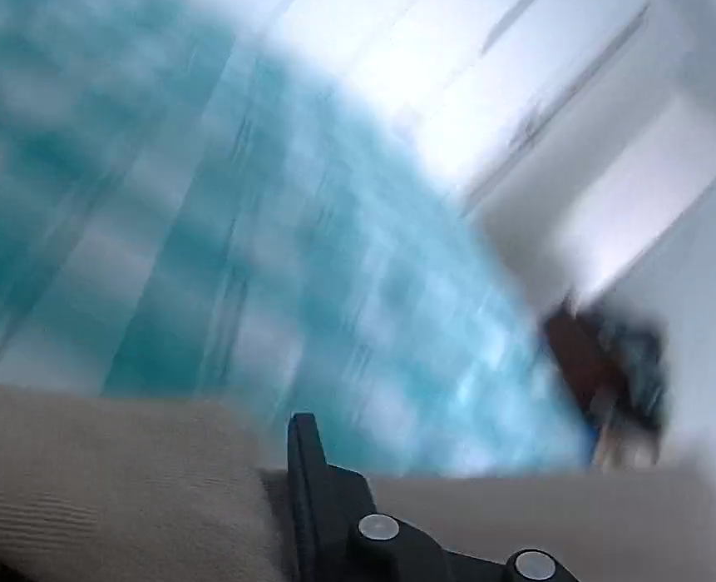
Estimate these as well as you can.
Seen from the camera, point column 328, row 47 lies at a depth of 206 centimeters.
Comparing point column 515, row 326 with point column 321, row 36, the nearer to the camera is point column 515, row 326.
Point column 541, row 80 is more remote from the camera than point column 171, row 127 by 160 centimeters.
